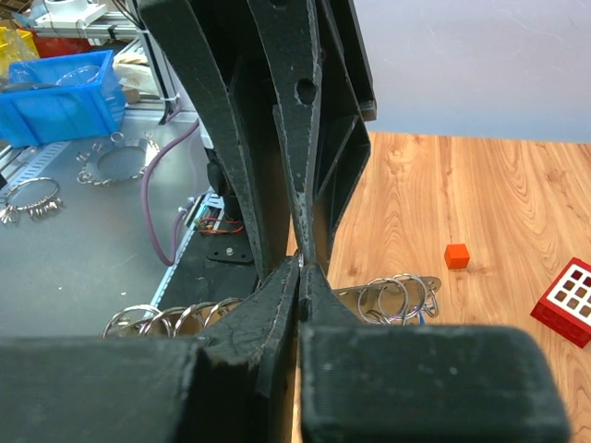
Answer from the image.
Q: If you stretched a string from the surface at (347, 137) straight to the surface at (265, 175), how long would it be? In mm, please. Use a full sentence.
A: The actual distance between the surface at (347, 137) and the surface at (265, 175) is close to 46 mm.
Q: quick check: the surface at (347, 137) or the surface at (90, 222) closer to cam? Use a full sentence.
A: For the surface at (347, 137) versus the surface at (90, 222), closer to the camera is the surface at (347, 137).
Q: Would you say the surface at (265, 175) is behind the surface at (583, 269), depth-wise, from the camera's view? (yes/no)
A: No
